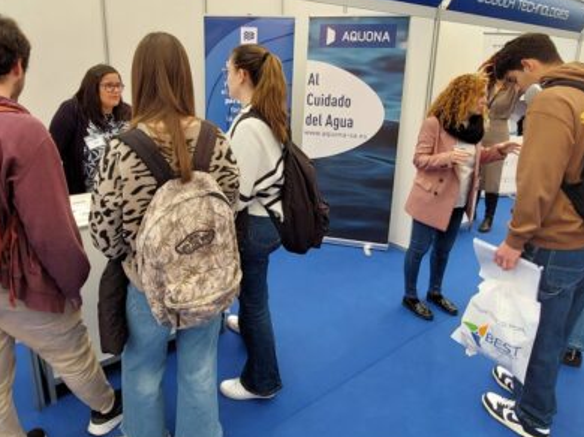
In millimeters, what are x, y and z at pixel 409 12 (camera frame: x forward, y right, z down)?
(2735, 804, -1433)

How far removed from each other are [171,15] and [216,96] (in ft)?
2.87

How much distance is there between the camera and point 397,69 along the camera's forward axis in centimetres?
317

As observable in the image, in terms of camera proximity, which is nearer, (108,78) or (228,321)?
(108,78)

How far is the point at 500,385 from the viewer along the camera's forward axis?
2.23 meters

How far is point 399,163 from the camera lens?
3454mm

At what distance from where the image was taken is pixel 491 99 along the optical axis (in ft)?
12.1

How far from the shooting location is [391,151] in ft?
11.2

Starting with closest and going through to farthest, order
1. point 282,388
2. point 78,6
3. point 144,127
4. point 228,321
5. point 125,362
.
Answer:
point 144,127 < point 125,362 < point 282,388 < point 228,321 < point 78,6

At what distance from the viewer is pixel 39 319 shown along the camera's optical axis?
51.6 inches

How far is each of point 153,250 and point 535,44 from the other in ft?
5.43

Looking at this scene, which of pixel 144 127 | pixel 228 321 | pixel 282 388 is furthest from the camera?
pixel 228 321

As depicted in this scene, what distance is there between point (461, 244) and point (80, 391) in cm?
328

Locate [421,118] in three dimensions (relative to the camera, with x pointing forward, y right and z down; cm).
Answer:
(326, 102, -82)

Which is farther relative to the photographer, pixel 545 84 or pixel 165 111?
pixel 545 84

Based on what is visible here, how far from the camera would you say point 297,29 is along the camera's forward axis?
11.4ft

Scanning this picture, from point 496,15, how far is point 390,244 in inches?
83.7

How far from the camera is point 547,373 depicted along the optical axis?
1.82 metres

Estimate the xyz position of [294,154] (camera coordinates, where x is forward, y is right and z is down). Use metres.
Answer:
(1.60, 0.00, -0.26)

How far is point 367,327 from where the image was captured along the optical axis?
104 inches

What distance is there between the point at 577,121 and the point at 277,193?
1.06 metres

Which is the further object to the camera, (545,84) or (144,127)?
(545,84)

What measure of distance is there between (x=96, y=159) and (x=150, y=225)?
4.27 feet
